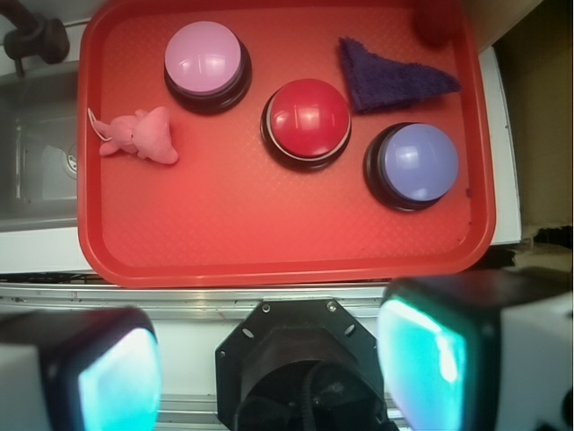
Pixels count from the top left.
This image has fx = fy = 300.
Taking depth into account, the surface at 34,185 and the purple button at pixel 417,162 are thirty-nine centimetres apart.
Taking depth into account, the cloth at pixel 390,79 and the surface at 409,212 are thirteen centimetres apart.
The z-distance from the camera to the purple button at pixel 417,162 is twenty-six centimetres.
In this image, the depth of the surface at 310,166 is roughly twenty-nine centimetres.
The distance between the lens and the surface at 127,109 is thirty centimetres.
Along the camera's viewing axis, the surface at 292,21 is thirty centimetres out.
Measured from the camera, the cloth at pixel 390,79 is twenty-eight centimetres away.
